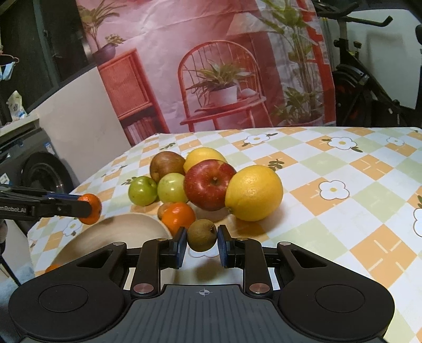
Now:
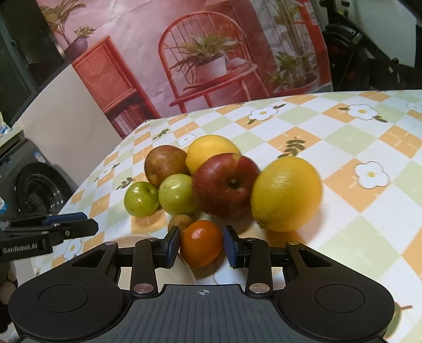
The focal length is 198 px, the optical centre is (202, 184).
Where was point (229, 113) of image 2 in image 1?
[229, 136]
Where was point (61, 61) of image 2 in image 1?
[86, 62]
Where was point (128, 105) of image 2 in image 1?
[142, 117]
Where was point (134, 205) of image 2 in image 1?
[136, 193]
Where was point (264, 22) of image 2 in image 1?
[278, 57]
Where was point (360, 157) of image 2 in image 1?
[327, 176]
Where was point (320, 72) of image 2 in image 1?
[325, 110]
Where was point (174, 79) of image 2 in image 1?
[187, 100]
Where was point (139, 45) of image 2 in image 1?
[161, 62]
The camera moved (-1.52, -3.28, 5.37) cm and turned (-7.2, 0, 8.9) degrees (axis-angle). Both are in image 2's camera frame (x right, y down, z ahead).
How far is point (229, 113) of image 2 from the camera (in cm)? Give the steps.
In image 1: (229, 136)
Lens distortion: small
Without the rotation = (229, 136) rotated by (7.2, 0, -8.9) degrees = (220, 105)
Parallax in x = 220 − 229 = -9 px, too small to triangulate
Estimated depth ≈ 39.0 cm
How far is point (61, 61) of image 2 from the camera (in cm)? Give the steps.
In image 1: (86, 62)
Lens distortion: too large to triangulate
Estimated depth ≈ 86.2 cm
